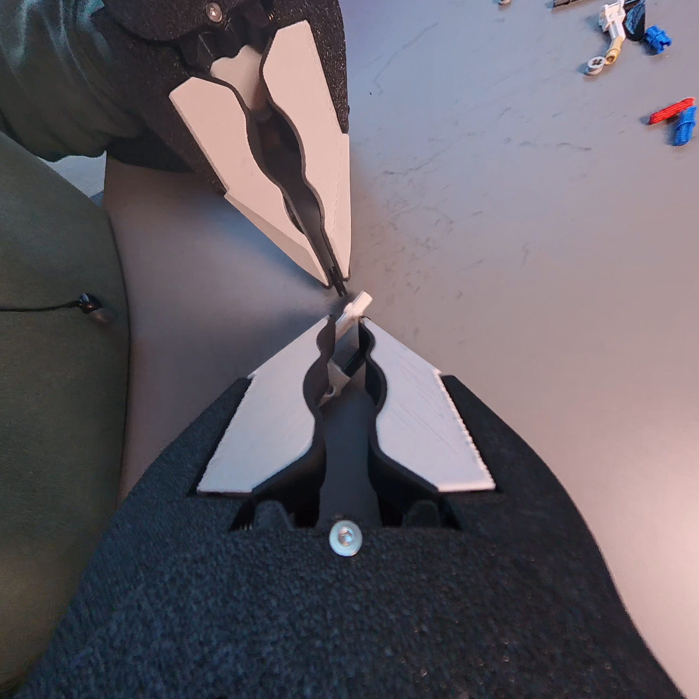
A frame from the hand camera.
Which is nearer to the camera, would you say: pixel (152,279) or pixel (390,327)?
pixel (390,327)
Of pixel (131,310) and pixel (614,169), which lies nearer to the camera?
pixel (614,169)
Is the separation between pixel (629,54) and the camera under 28 centimeters? Reply YES or NO.
YES
Estimate the distance between the camera and pixel (388,99). I need it in centimetres.
19.9
